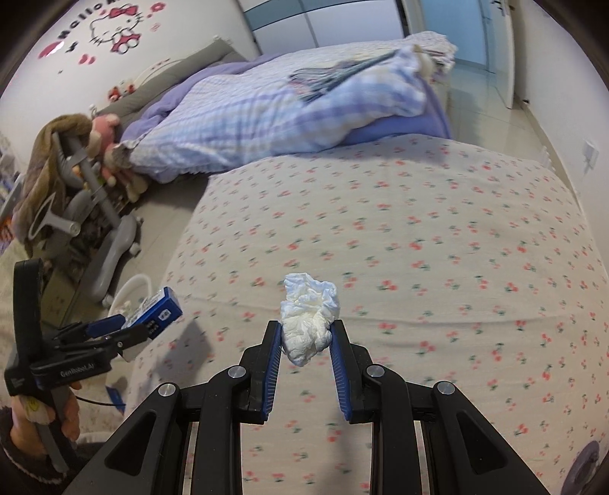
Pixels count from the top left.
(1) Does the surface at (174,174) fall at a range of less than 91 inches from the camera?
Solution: yes
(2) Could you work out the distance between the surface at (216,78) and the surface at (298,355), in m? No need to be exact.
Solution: 1.58 metres
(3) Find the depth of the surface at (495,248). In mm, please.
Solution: 215 millimetres
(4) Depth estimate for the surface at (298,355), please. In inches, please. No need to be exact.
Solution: 4 inches
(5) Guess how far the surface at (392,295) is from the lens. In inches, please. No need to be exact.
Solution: 9 inches
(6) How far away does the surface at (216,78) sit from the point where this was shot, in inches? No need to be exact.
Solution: 39 inches
